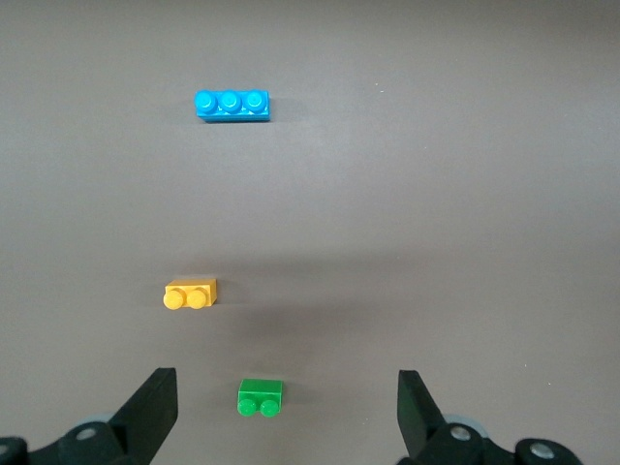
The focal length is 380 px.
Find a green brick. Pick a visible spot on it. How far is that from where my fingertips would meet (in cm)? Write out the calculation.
Where the fingertips would meet: pixel (289, 378), depth ~ 16.4 cm
Green brick: pixel (261, 397), depth ~ 54.9 cm
Ahead = object depth - fingertip depth = 54.9 - 16.4 = 38.5 cm
Right of the fingertips ~ -6.6 cm
Down from the fingertips ~ 17.4 cm
Total distance = sqrt(ahead**2 + right**2 + down**2) = sqrt(38.5**2 + (-6.6)**2 + 17.4**2) = 42.8 cm
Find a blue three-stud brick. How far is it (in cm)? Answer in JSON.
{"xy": [233, 104], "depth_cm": 48.2}
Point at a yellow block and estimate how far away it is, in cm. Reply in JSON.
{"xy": [190, 293], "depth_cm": 50.6}
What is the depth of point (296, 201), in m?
0.551
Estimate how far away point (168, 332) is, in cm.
57.2
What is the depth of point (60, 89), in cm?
51.5
